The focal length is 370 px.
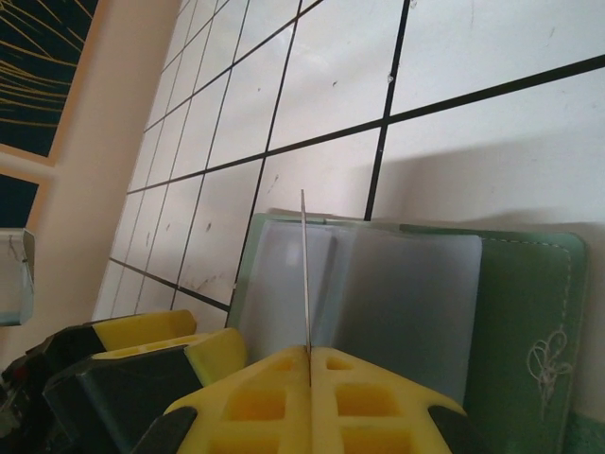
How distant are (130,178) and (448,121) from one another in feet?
1.963

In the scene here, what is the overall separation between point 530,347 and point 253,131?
21.7 centimetres

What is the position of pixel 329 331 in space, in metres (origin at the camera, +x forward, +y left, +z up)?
(0.149, -0.011, -0.040)

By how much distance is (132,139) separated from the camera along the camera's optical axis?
62.7 cm

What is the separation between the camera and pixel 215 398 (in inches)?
2.64

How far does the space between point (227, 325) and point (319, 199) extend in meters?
0.098

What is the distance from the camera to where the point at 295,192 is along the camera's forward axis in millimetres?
203

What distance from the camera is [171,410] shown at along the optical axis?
0.064 m

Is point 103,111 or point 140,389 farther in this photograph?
point 103,111

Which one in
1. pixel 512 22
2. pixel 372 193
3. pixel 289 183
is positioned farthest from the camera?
pixel 289 183

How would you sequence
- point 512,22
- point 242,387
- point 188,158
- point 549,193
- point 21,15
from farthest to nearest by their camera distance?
point 21,15 > point 188,158 > point 512,22 > point 549,193 > point 242,387

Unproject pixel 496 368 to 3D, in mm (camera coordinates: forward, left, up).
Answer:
(99, -52, -37)

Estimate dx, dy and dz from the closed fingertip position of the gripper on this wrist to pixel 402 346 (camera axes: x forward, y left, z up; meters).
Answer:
(0.028, -0.031, -0.003)

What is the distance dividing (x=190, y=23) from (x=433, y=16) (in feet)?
1.526

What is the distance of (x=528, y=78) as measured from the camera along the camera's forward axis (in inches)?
4.55

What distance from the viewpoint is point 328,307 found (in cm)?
15.3

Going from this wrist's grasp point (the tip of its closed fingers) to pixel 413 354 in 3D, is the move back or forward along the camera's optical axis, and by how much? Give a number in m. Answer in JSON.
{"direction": "forward", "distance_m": 0.024}

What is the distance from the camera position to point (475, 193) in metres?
0.120

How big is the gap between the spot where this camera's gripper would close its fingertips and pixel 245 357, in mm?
90

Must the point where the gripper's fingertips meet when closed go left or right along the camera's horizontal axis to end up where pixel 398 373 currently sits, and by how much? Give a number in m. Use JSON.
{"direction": "right", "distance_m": 0.029}

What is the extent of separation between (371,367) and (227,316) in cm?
16.4

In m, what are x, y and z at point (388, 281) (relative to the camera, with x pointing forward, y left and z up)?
(0.132, -0.031, -0.018)

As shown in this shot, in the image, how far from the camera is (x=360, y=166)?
167 millimetres

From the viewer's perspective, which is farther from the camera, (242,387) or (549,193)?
(549,193)

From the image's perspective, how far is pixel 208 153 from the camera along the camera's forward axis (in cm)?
32.6

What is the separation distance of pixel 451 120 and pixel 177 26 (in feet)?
1.940

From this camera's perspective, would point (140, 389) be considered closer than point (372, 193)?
Yes
